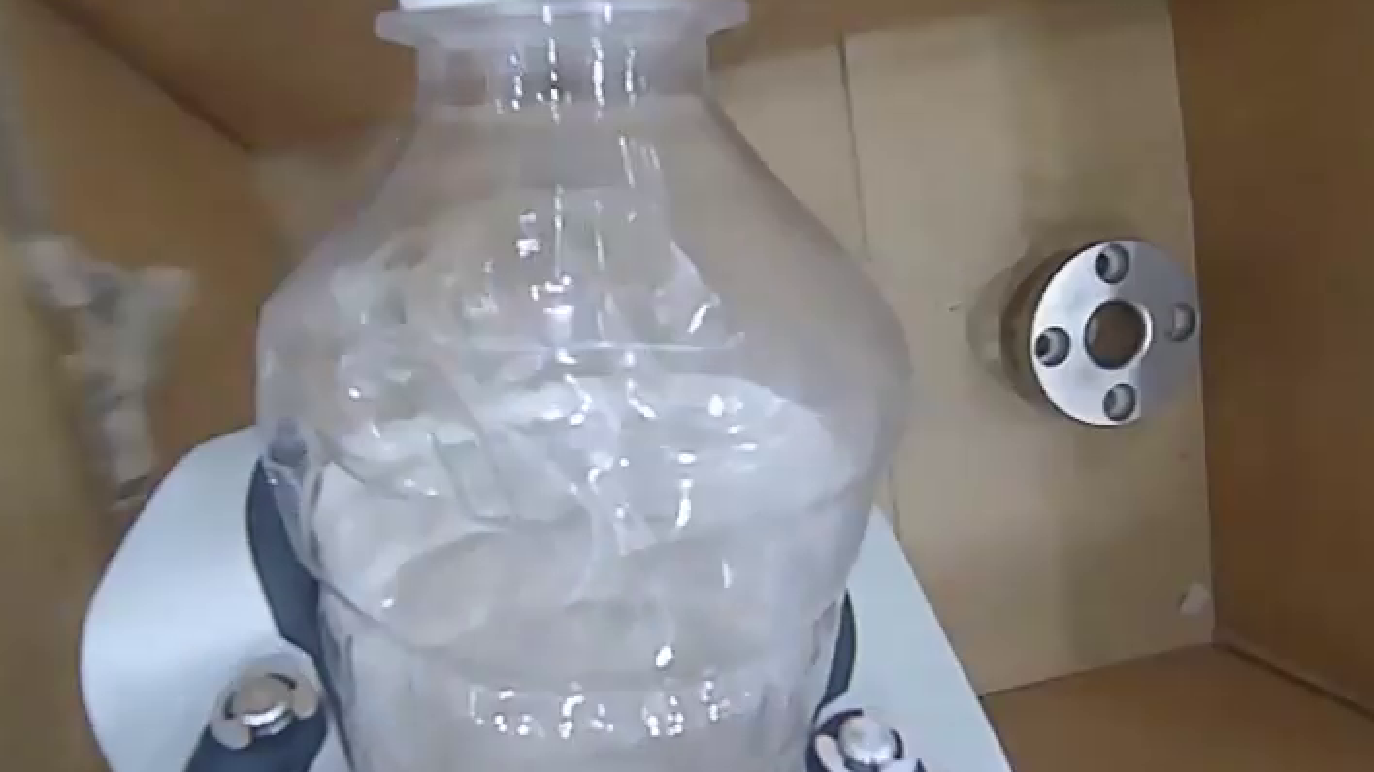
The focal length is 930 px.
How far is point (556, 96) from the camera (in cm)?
8.5
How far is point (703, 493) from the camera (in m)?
0.083
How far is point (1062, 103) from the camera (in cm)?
27.5
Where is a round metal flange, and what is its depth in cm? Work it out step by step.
Position in the image: (1101, 328)
Edges: (1002, 332), (1198, 332)
Span in the image = 1198 - 1002 = 196 px
Real span ~ 5.8 cm
Distance = focal length * real span / span in the image = 930 * 5.8 / 196 = 27.5 cm
